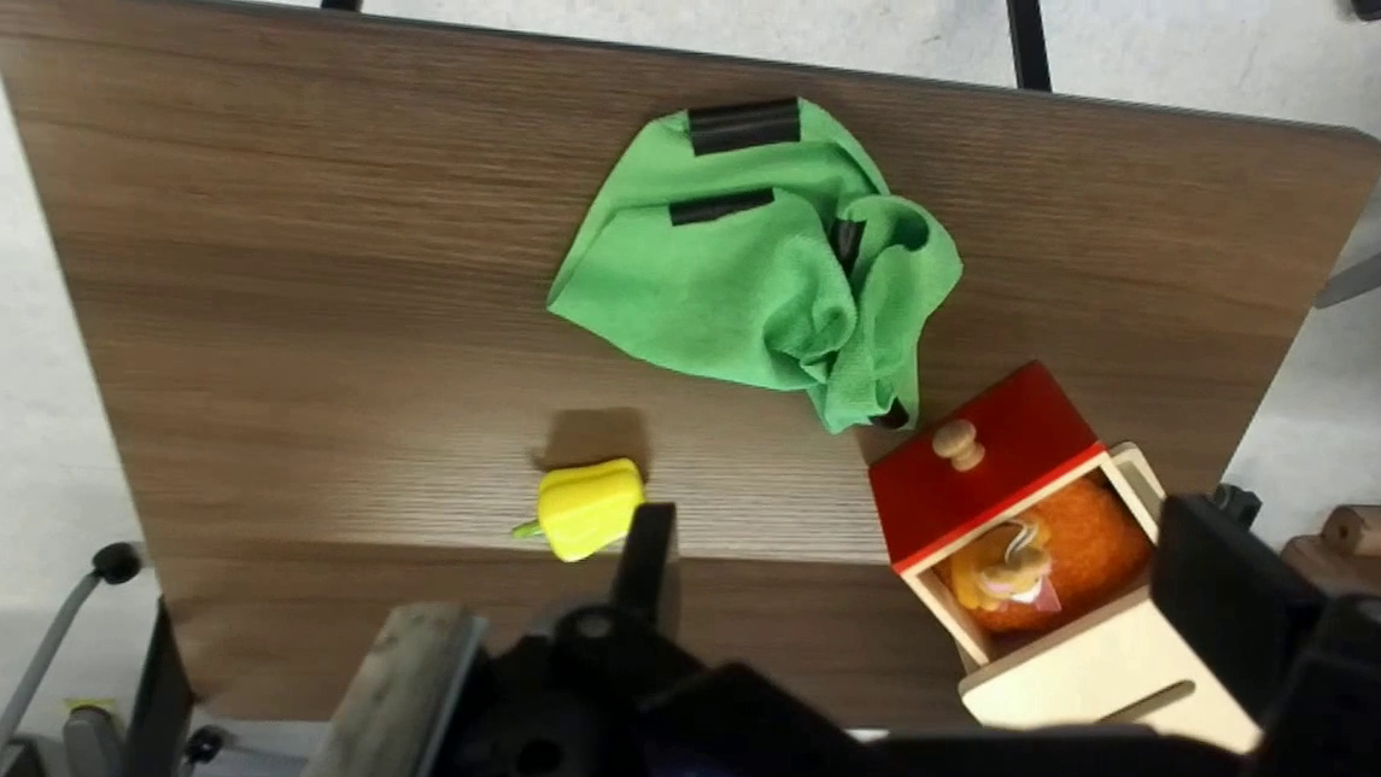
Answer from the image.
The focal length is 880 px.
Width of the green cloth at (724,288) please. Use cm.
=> approximately 16.8 centimetres
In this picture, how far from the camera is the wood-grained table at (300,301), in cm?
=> approximately 44.0 centimetres
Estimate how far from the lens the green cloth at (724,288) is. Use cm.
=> approximately 43.1 centimetres
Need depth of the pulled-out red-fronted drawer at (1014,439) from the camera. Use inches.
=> approximately 17.7 inches
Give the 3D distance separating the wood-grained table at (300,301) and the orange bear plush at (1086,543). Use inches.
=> approximately 16.5 inches
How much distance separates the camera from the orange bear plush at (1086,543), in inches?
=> approximately 18.3 inches
